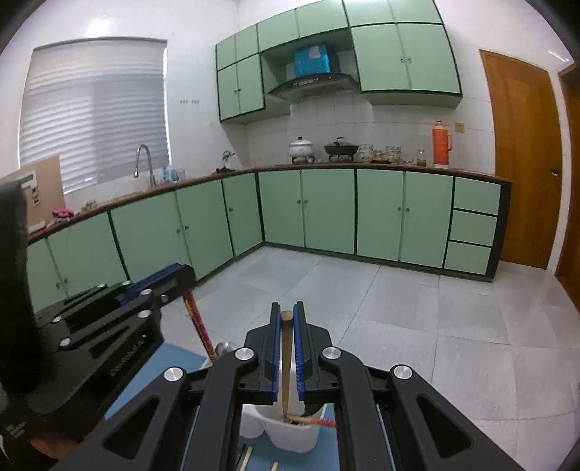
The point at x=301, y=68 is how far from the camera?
As far as I can tell, the point at x=301, y=68 is 1.77 m from the camera.
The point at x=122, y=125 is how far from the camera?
As far as I can tell, the point at x=122, y=125 is 1.39 m from the camera.
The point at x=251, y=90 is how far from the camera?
As far as I can tell, the point at x=251, y=90 is 1.96 m from the camera.
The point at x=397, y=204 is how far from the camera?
As far as I can tell, the point at x=397, y=204 is 1.55 m from the camera.
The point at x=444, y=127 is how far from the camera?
As far as I can tell, the point at x=444, y=127 is 1.24 m from the camera.
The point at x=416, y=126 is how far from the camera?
As far as I can tell, the point at x=416, y=126 is 1.71 m from the camera.
